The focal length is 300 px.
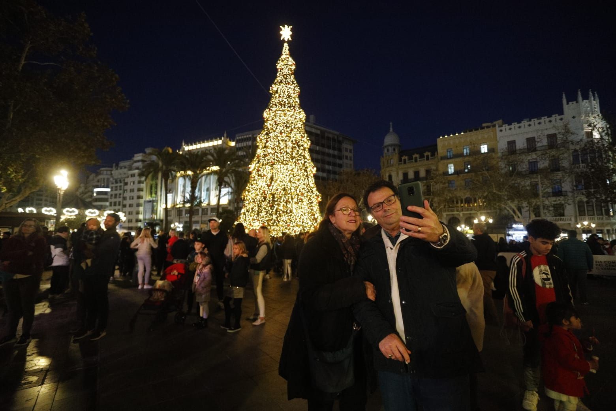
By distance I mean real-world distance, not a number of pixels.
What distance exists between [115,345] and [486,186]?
30.4 meters

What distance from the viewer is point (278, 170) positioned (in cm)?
1711

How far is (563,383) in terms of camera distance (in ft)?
9.02

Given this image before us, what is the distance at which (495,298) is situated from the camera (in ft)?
28.2

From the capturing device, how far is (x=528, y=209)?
33312 mm

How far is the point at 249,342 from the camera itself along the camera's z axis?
16.5ft

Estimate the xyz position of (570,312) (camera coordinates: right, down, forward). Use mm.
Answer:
(2462, 1002, 2785)

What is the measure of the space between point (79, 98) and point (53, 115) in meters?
1.49

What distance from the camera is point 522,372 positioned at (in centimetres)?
371

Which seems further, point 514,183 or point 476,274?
point 514,183

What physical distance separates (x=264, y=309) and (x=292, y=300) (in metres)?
2.02

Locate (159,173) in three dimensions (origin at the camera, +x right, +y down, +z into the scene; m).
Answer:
(-18.34, -3.97, 36.62)

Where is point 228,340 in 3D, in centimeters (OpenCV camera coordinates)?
(-139, 234, 516)

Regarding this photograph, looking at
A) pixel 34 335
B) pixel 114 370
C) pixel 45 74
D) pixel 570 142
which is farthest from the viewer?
pixel 570 142

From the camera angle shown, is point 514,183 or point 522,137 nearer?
point 514,183

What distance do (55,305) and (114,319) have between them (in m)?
3.07

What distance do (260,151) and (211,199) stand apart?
64.5m

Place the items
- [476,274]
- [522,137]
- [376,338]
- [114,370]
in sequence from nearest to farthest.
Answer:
[376,338] → [476,274] → [114,370] → [522,137]

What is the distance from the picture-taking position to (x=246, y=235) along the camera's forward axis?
8883 millimetres

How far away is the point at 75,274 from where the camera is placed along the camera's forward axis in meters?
5.86

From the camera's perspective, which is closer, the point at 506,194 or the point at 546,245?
the point at 546,245

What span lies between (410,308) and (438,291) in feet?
0.62

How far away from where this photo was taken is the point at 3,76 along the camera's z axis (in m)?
10.9
